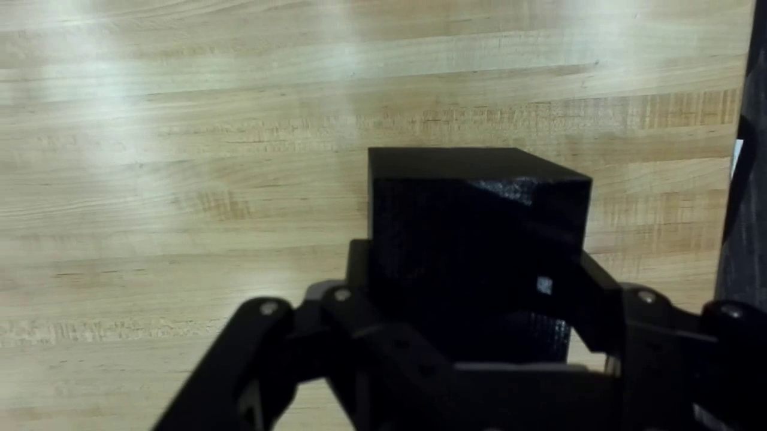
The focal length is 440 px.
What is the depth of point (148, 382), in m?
0.408
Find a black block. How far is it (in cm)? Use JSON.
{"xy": [480, 208], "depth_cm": 13.4}
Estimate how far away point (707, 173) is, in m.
0.356
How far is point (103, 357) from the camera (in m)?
0.402
